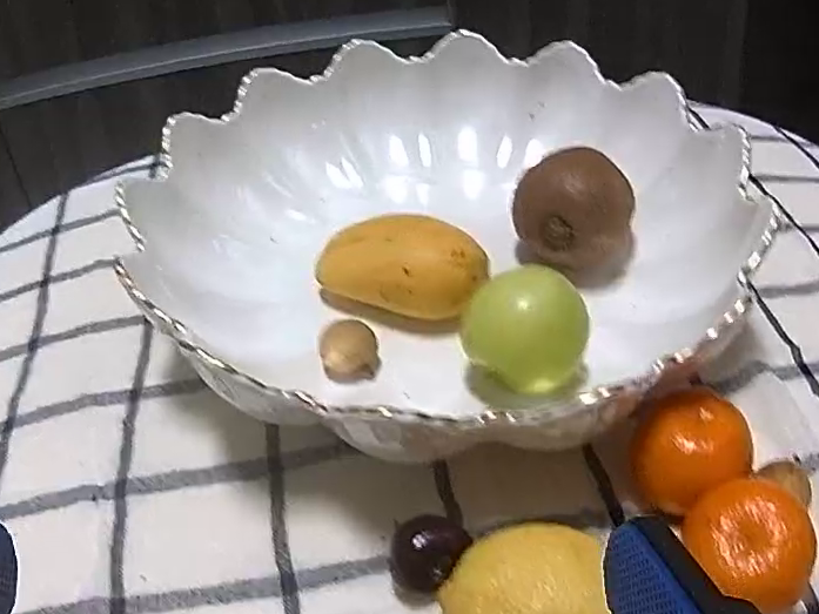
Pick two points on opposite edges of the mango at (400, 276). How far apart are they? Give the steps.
Physical size ≈ 4.5 cm
Edges: (390, 313), (418, 213)
Size in the image = √((418 − 390)² + (313 − 213)²) = 104 px
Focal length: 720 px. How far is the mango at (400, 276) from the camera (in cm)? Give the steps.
Distance from the camera = focal length × physical size ÷ size in the image = 720 × 4.5 ÷ 104 = 31.2 cm
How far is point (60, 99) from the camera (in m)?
0.851
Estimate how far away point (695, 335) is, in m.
0.247
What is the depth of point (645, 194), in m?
0.335
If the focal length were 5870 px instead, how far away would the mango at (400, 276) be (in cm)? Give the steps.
Distance from the camera = focal length × physical size ÷ size in the image = 5870 × 4.5 ÷ 104 = 254.0 cm
